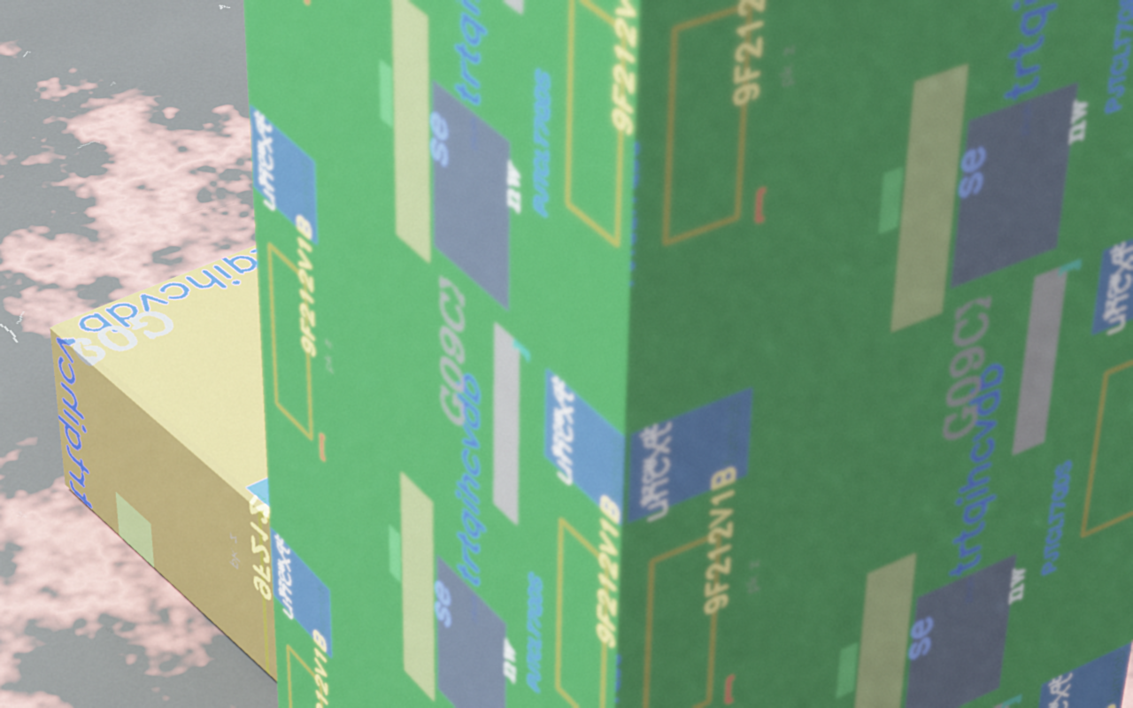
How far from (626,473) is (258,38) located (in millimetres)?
66

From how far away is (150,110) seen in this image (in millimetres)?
551

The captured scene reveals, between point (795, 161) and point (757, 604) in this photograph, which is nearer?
point (795, 161)

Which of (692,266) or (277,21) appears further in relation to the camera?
(277,21)

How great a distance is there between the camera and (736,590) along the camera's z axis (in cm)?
28.8

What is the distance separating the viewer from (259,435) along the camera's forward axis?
421 millimetres

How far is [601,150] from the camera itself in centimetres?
25.6

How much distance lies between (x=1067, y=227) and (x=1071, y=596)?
49 millimetres

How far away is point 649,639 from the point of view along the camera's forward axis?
284mm

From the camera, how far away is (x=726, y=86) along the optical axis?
0.254 meters

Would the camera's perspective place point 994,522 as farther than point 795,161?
Yes

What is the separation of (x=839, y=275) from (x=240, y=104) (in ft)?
0.965

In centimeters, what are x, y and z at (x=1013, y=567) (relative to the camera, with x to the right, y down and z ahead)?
(4.6, 2.2, 31.2)

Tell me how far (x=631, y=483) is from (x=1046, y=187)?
49 millimetres

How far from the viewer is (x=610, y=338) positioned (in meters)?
0.265

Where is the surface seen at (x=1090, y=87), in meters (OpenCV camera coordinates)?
(0.048, -0.025, 0.281)

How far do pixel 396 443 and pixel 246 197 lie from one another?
0.224m

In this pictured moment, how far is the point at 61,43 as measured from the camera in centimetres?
57.1

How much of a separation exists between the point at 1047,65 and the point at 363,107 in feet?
0.213

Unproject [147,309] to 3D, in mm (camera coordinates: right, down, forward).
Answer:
(-61, -7, 446)

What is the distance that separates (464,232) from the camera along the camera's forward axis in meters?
0.282
